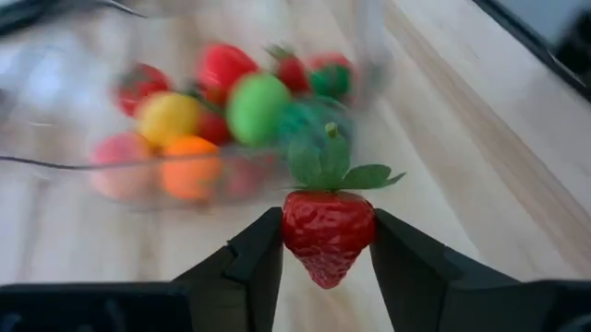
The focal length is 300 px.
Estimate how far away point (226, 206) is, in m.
0.248
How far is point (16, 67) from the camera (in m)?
0.417
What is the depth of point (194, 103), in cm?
26.9
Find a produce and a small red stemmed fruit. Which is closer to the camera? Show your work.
Produce: pixel (261, 97), depth ~ 23.6 cm
Small red stemmed fruit: pixel (144, 81), depth ~ 27.6 cm
Depths: 23.6 < 27.6
Answer: produce
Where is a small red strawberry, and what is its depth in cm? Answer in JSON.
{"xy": [290, 70], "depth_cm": 26.4}
